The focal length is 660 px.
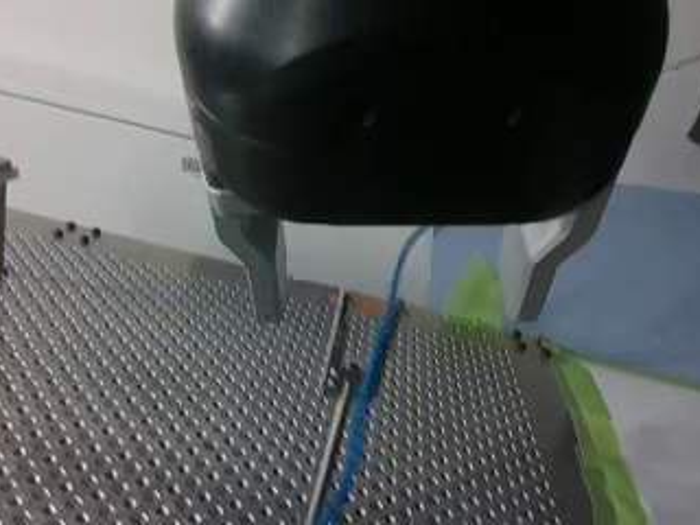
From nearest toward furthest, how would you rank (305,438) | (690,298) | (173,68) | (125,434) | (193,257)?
(125,434) → (305,438) → (193,257) → (690,298) → (173,68)

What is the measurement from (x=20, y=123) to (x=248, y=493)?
1.030 meters

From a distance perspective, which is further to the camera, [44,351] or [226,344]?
[226,344]

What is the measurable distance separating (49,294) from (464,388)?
15.54 inches

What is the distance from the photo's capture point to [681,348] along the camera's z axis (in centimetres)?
86.8

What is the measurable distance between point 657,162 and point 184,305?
104.0cm

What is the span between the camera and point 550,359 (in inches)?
28.59

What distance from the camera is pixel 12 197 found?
126.6 centimetres

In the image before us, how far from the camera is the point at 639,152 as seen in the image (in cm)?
131.2

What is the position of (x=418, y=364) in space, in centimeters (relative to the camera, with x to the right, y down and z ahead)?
(6.7, 9.9, 64.5)

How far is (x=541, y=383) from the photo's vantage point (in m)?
0.668

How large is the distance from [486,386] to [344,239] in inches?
25.05

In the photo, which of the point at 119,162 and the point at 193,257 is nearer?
the point at 193,257

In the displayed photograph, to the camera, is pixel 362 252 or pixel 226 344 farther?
pixel 362 252

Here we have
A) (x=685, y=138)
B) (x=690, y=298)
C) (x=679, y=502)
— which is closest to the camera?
(x=679, y=502)

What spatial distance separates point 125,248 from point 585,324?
23.46 inches

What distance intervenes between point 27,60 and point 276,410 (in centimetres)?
123.2

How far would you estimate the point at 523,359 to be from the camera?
70.9 cm

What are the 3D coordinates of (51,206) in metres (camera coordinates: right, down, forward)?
(-0.565, -0.105, 1.262)

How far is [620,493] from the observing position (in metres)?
0.521

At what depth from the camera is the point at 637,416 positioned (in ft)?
2.134

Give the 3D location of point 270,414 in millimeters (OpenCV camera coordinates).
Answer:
(-62, 118, 512)

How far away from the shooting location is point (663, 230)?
1.089 m
